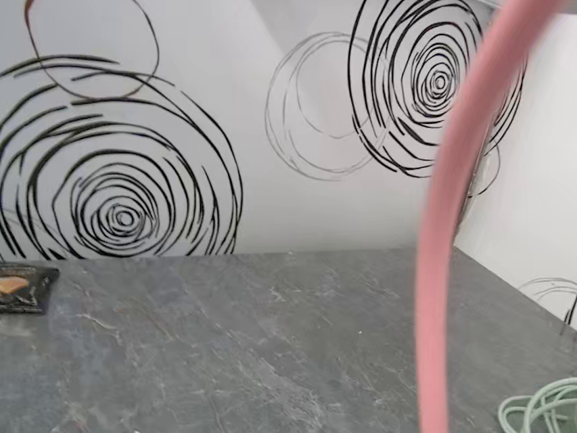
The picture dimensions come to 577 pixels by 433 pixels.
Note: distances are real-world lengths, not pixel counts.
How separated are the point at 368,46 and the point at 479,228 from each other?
1.169 feet

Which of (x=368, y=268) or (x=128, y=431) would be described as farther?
(x=368, y=268)

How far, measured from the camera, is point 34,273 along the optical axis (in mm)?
482

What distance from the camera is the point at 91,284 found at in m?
0.507

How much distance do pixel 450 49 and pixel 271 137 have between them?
318mm

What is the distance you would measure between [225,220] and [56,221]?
0.200 metres

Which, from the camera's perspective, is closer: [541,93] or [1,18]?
[1,18]

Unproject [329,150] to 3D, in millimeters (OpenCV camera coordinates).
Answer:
(67, -89, 707)

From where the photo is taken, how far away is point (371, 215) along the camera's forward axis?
77.5 cm

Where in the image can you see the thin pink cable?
[437,306]

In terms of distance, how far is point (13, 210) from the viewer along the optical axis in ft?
1.911

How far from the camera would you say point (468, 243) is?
0.810 m

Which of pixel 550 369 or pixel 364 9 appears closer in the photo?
pixel 550 369

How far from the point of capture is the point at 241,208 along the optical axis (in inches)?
26.89

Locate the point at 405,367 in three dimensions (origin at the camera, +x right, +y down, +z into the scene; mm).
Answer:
(120, 145, 438)

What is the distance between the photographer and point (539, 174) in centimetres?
69.2

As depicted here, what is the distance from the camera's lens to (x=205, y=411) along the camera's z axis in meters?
0.356

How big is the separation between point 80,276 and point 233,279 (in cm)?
15.5
